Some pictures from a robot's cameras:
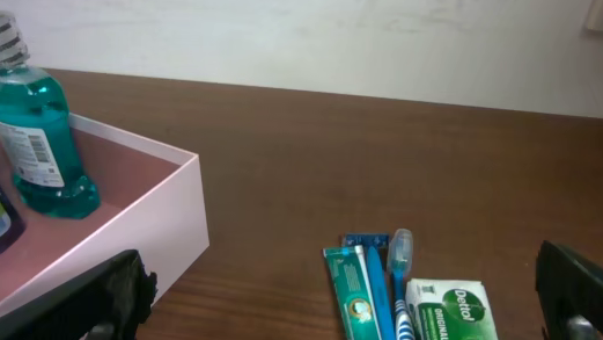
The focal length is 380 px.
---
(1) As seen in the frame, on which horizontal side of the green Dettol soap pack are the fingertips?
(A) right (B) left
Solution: (B) left
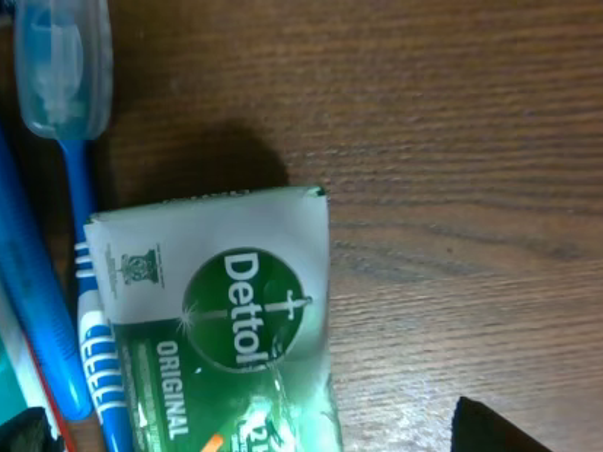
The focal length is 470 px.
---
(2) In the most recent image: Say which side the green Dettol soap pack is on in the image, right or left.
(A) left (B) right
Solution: (A) left
